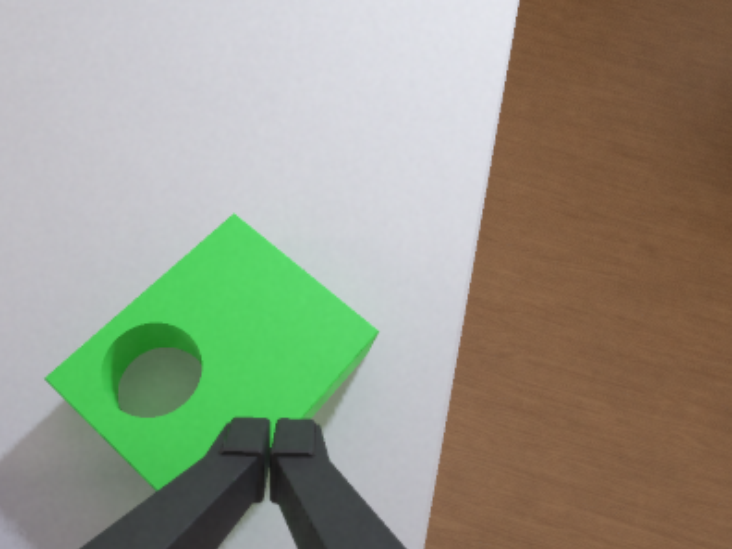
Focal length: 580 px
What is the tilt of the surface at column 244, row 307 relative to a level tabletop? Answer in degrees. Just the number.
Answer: 0
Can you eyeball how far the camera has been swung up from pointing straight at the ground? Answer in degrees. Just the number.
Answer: 29
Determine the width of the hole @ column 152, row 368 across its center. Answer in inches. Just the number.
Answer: 1.1
